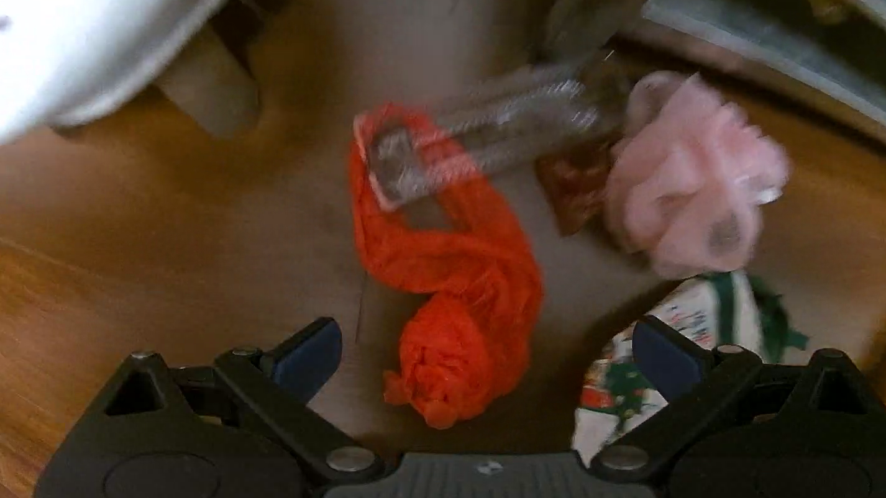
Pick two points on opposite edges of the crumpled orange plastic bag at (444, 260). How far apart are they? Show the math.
Real size ≈ 10.5 cm
Edges: (370, 275), (529, 244)
Apparent size = √((529 − 370)² + (275 − 244)²) = 162 px
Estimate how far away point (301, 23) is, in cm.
30.2
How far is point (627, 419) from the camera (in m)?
0.279
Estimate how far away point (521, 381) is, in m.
0.312
